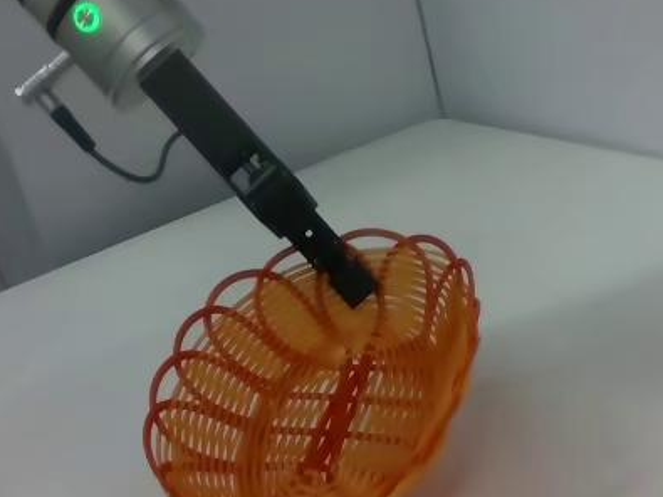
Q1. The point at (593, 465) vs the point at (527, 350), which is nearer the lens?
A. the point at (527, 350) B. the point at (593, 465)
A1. B

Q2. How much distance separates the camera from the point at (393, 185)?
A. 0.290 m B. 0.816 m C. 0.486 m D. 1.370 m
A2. B

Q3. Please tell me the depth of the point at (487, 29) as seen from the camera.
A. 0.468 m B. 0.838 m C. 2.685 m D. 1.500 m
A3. B

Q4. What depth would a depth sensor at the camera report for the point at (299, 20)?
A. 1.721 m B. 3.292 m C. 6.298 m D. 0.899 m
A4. D

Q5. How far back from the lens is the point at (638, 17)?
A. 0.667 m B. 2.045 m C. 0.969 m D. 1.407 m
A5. A

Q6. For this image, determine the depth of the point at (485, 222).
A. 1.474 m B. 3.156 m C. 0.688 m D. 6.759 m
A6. C

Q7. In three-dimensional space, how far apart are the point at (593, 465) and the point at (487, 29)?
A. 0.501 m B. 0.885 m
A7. A

